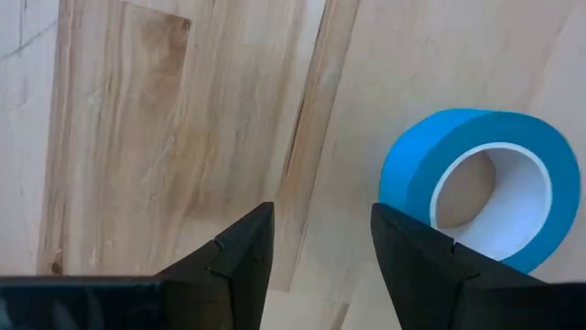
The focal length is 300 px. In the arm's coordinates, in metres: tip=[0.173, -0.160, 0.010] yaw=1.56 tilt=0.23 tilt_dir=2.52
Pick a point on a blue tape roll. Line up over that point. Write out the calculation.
Blue tape roll: pixel (527, 214)
Where the gripper would land: (314, 206)
Offset right in the image ≈ 0.080 m
Offset up in the image ≈ -0.001 m
Image right, in the arm's axes = (cos(yaw), sin(yaw)) = (cos(1.56), sin(1.56)) = (0.011, 1.000)
Image up, in the arm's axes = (-sin(yaw), cos(yaw)) = (-1.000, 0.011)
Move = offset right · image right + offset up · image up = 0.080 · (0.011, 1.000) + (-0.001) · (-1.000, 0.011) = (0.002, 0.080) m
Target = tip + move = (0.173, -0.160) + (0.002, 0.080) = (0.175, -0.080) m
Length of the move = √(0.002² + 0.080²) = 0.080 m
Lined up to begin with (within 0.02 m)? 0.080 ≥ 0.02, so no
